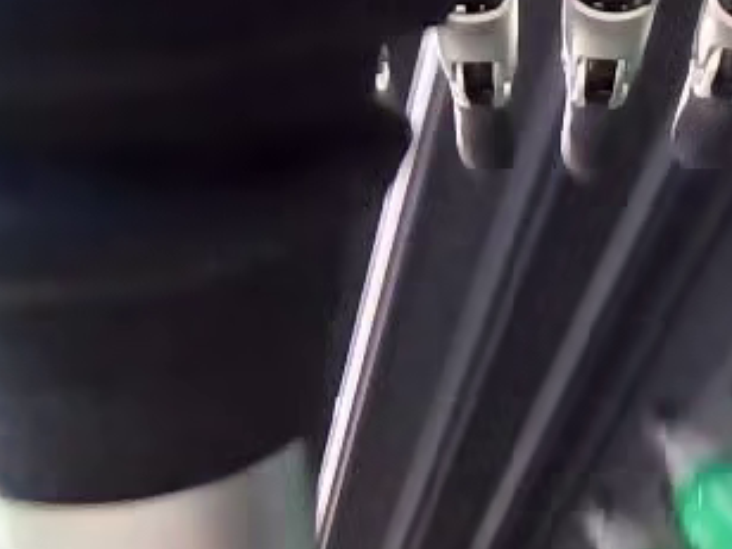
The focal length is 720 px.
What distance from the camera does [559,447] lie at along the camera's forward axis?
2.083ft

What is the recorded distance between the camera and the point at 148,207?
89 mm

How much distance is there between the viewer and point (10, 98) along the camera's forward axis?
80 millimetres

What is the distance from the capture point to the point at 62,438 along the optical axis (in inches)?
4.22

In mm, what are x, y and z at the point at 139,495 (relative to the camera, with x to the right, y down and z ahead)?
(-33, 33, 113)

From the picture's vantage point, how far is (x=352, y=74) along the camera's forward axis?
0.254 feet

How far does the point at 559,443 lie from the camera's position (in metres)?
0.63

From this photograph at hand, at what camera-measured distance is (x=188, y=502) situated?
0.372 feet

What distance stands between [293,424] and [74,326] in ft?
0.13

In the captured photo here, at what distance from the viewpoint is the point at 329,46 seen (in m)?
0.07

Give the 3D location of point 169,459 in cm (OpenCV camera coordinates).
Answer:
(-2.8, 2.7, 11.0)

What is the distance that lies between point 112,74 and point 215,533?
0.07 m

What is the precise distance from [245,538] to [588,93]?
11.8cm

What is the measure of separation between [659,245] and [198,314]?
0.48 meters

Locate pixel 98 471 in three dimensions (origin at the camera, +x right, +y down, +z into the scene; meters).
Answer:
(-0.037, 0.028, 0.110)

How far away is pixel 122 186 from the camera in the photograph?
0.289 ft

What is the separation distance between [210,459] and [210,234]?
1.57 inches
